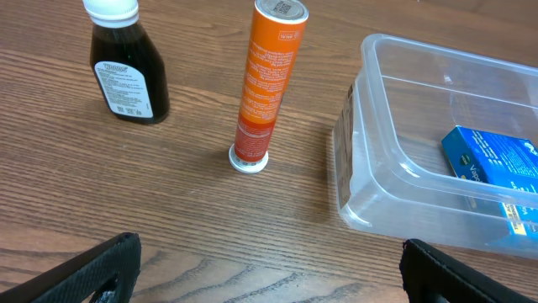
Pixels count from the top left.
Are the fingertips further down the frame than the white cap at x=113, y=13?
yes
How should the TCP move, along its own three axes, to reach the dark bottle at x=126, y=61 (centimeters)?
9.9 to the left, 4.6 up, 12.5 forward
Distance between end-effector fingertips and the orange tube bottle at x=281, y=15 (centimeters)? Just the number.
10.4
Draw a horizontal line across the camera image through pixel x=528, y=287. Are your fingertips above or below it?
above
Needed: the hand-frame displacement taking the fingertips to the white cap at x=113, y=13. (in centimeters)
9.4 to the left, 7.6 up, 11.2 forward
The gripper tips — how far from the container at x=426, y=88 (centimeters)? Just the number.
21.6
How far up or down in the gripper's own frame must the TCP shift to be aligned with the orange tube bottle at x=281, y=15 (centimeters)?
7.4 up
